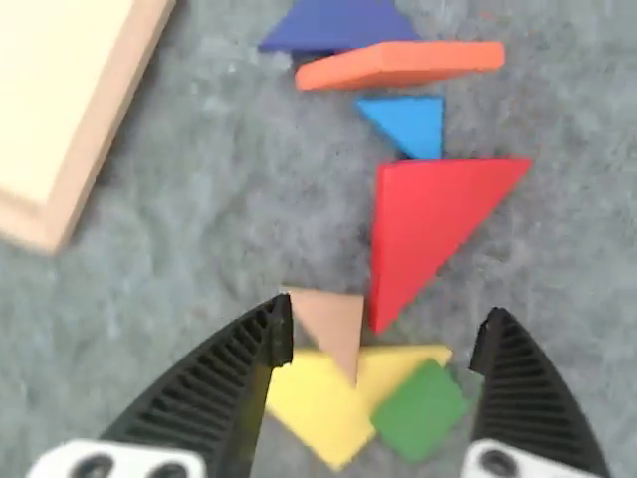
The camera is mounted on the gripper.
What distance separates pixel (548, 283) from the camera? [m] 0.196 meters
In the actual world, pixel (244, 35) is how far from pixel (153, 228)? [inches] 3.1 inches
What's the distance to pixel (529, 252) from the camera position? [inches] 7.6 inches
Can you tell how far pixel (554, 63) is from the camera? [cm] 18.4 centimeters
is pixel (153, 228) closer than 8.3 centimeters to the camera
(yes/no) no
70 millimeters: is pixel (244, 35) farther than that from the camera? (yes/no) yes
